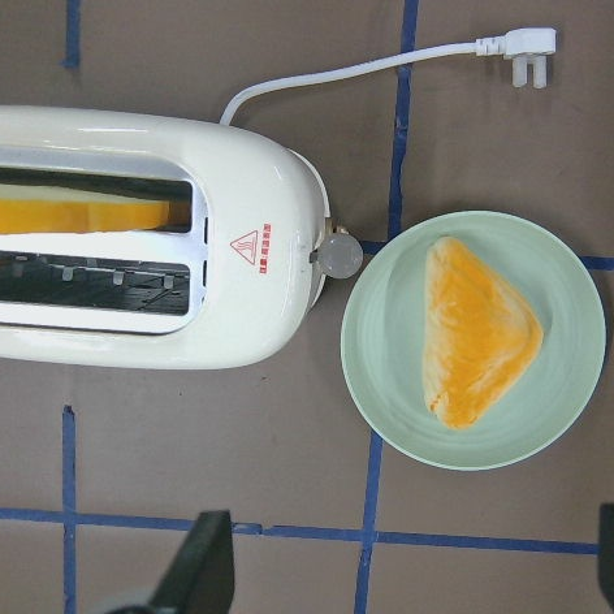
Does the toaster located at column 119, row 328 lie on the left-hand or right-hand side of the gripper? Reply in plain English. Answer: Aligning the TCP with the toaster located at column 119, row 328 requires a shift to the left.
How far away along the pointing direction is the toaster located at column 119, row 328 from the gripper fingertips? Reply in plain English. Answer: The toaster located at column 119, row 328 lies ahead of the gripper tips, along the gripper axis, by 16.0 cm.
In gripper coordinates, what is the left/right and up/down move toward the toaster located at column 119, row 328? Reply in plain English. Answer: To center the toaster located at column 119, row 328 on the tool axis, the gripper moves 14.3 cm left and 3.0 cm up.
